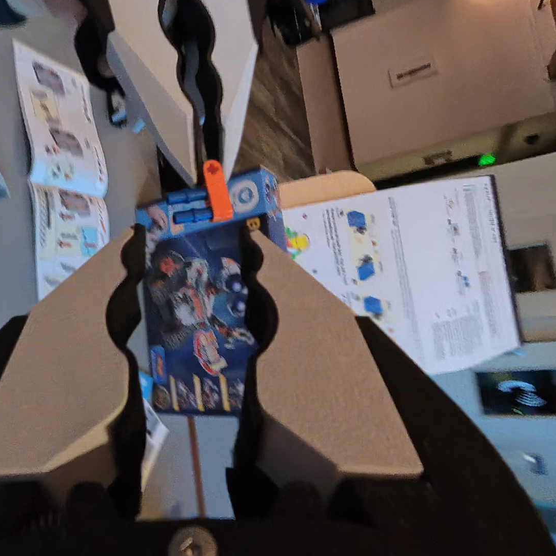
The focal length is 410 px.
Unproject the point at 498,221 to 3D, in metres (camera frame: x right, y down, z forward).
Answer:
(0.347, -0.096, 0.760)

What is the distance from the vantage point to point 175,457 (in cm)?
63.6

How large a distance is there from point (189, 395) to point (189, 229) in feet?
0.783

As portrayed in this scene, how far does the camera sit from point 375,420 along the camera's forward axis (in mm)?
76

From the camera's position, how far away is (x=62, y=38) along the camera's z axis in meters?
0.530

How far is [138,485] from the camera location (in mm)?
525

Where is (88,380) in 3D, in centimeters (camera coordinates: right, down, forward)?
(-3.6, 1.9, 7.3)

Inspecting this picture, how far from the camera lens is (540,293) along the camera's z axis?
4312 millimetres

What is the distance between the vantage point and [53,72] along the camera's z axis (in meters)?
0.503

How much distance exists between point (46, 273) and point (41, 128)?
0.182 m

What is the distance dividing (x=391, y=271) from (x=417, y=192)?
0.124 m

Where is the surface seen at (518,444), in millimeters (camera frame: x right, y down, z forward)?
(2138, 1527, 4418)

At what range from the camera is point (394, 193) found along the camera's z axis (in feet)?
2.164

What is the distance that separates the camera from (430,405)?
80 millimetres

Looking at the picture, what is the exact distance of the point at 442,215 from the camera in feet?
2.244

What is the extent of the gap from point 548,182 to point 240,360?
4654 mm
